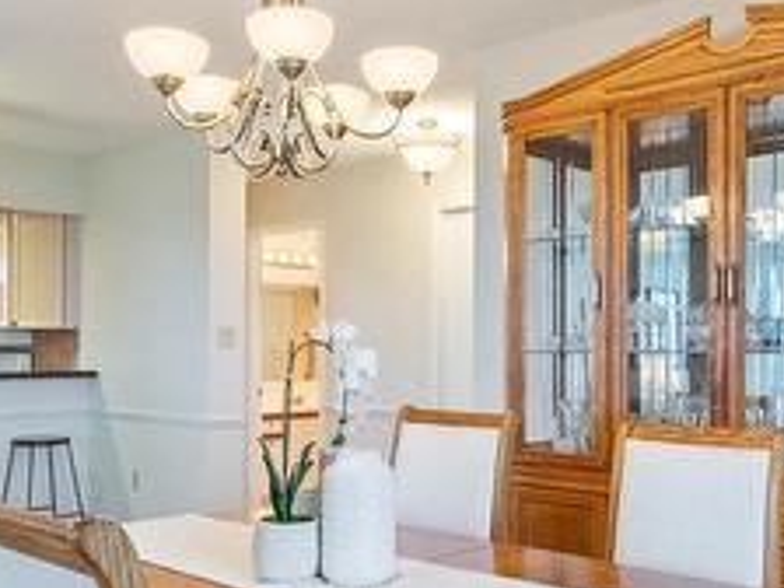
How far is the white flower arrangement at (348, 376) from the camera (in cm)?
186.2
